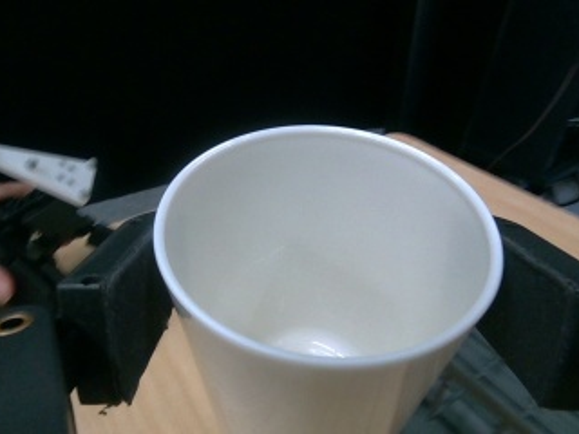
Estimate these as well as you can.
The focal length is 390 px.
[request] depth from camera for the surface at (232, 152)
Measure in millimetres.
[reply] 97
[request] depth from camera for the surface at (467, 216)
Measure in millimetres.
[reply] 87
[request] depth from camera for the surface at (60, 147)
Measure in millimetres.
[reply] 1033
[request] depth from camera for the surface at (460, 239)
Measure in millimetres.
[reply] 89
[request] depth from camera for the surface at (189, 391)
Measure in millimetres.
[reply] 286
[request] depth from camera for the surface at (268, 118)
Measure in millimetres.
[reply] 1307
